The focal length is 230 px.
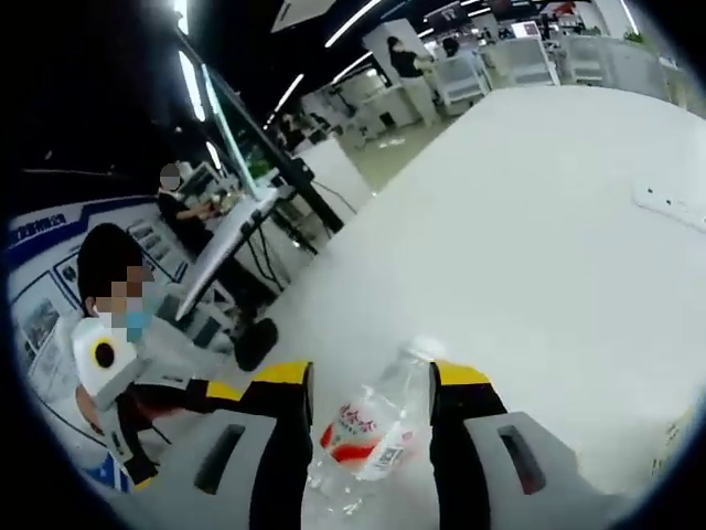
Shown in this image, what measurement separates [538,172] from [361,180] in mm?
1698

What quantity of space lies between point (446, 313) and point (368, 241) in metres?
0.19

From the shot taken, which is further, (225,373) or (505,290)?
(225,373)

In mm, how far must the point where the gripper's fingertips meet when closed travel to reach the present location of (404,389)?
37

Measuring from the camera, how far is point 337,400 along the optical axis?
0.20 m

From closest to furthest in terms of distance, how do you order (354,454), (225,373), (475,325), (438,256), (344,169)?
(354,454), (475,325), (438,256), (225,373), (344,169)

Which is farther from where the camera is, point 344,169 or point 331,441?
point 344,169

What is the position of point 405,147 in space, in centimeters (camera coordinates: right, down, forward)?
(52.6, -147.5, 287.2)

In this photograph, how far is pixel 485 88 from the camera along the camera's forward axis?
1.83m

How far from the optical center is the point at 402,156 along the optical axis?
8.926 ft

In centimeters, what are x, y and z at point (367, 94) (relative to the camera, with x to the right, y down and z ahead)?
(3.4, -334.4, 396.6)

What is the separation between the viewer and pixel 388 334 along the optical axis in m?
0.23

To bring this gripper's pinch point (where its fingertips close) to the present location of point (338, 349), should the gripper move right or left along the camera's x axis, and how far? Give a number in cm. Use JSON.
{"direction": "left", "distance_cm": 4.3}

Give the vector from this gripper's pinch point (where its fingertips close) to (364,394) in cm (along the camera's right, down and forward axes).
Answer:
(-1.2, 4.1, 1.6)

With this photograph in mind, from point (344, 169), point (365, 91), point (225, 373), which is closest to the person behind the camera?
point (225, 373)

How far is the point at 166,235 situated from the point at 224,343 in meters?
3.29

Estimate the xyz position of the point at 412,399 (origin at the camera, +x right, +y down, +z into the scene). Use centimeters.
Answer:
(3.1, 9.5, 13.4)

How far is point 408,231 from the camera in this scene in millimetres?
328

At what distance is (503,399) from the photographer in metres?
0.13

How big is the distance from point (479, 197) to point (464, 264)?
11.9 cm

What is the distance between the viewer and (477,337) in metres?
0.17

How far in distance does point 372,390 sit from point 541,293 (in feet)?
0.53

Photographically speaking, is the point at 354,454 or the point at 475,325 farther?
the point at 475,325

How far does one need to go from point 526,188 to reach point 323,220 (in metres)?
0.43

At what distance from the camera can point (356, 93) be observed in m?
3.97

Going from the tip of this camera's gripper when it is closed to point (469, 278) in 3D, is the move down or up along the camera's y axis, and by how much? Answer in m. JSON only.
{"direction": "up", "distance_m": 0.034}

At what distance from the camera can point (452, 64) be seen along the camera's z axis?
5.701 feet
